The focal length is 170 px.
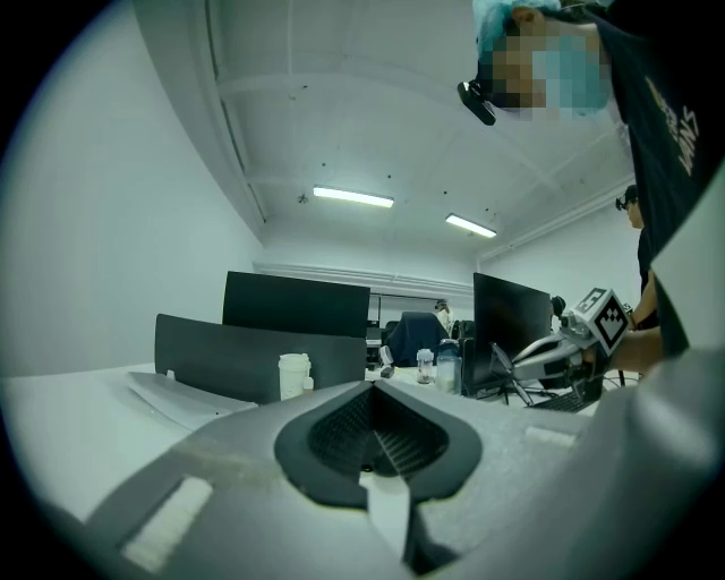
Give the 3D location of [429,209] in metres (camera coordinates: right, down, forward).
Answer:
(1.196, -1.605, 2.906)

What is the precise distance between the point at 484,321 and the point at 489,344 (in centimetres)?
8.1

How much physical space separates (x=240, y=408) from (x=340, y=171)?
2.99m

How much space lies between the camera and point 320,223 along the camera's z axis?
11.010ft

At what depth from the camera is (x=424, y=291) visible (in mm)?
3401

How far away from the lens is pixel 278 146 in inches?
73.02

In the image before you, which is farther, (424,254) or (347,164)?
(424,254)

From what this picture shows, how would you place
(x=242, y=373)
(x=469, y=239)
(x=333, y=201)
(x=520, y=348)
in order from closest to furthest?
(x=242, y=373) < (x=520, y=348) < (x=333, y=201) < (x=469, y=239)

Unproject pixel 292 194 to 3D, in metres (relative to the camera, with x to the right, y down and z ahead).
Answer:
(-1.349, -1.840, 2.733)

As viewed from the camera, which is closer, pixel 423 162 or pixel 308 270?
pixel 423 162

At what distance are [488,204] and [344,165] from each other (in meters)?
2.62

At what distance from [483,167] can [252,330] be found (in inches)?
127.70

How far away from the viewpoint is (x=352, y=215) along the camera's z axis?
3.23 metres

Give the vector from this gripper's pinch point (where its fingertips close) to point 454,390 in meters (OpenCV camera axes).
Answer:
(0.269, 0.248, 0.348)

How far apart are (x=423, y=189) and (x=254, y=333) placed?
10.092 ft

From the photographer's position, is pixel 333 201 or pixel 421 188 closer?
pixel 421 188

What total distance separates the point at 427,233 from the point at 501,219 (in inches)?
63.18

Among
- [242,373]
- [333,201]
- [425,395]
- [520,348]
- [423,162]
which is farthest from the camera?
[333,201]

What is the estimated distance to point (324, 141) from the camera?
6.038ft

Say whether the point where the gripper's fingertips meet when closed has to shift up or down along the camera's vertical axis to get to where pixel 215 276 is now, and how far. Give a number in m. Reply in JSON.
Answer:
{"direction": "up", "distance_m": 0.264}

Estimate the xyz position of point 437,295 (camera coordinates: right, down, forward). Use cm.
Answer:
(153.8, 2.1, 350.6)

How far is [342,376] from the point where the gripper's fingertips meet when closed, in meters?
0.45

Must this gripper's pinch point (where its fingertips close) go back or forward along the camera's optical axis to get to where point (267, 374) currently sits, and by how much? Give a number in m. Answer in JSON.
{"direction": "forward", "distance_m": 0.343}

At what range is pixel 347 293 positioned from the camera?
0.70 metres

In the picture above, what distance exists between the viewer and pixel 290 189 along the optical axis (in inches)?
103.84

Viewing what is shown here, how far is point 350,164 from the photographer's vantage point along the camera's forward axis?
2203 millimetres

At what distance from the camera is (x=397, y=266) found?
341.1 centimetres
